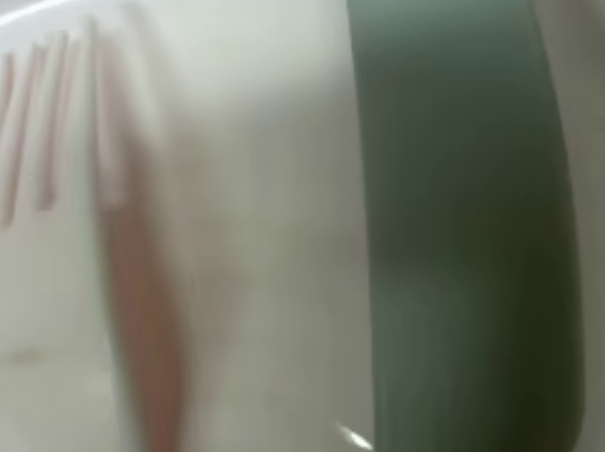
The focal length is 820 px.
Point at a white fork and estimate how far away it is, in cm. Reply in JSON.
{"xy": [71, 302], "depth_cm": 10.0}
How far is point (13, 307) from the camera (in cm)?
10.1
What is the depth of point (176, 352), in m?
0.100
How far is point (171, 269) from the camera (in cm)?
10.0
